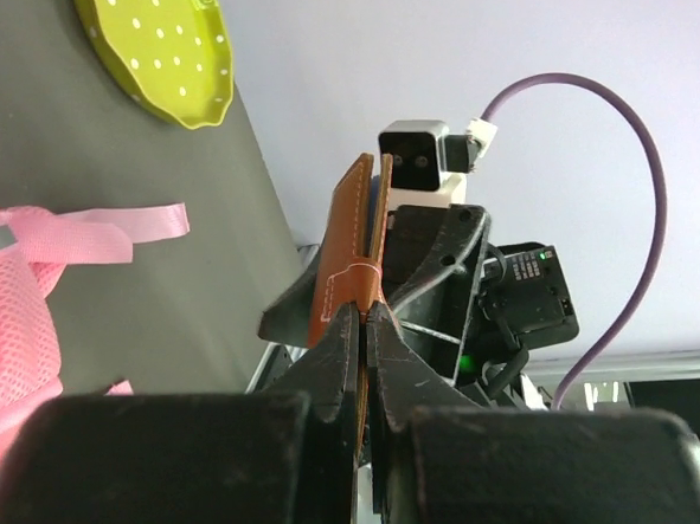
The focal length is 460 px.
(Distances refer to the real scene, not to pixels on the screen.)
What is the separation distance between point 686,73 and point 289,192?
20.32 inches

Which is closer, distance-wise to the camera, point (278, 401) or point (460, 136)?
point (278, 401)

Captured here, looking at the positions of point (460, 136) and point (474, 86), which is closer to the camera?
point (460, 136)

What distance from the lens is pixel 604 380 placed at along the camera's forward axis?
0.77 meters

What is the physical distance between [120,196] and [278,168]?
1.086ft

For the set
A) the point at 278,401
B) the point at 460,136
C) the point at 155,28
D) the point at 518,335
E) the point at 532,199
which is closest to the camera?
the point at 278,401

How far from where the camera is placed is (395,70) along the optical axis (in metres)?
0.56

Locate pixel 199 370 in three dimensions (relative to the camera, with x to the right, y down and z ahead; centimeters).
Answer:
(-13.6, 9.9, 42.3)

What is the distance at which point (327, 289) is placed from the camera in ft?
0.53

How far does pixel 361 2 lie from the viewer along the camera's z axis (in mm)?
526

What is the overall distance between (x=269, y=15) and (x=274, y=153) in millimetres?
175

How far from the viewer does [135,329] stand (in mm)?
354

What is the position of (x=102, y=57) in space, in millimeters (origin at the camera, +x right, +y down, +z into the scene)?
(-184, -152, 342)

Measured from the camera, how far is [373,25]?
1.762ft

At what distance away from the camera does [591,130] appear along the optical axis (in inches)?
22.03

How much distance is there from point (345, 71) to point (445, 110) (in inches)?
5.33

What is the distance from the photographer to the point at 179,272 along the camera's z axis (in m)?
0.41

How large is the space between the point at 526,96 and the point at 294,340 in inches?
18.22

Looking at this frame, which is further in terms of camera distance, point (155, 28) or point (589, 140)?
point (589, 140)

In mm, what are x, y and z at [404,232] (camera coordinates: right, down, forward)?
(34, -18, 287)

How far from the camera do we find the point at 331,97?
1.948ft

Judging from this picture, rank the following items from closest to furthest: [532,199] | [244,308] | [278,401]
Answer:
[278,401], [244,308], [532,199]

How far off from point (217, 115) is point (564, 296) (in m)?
0.36
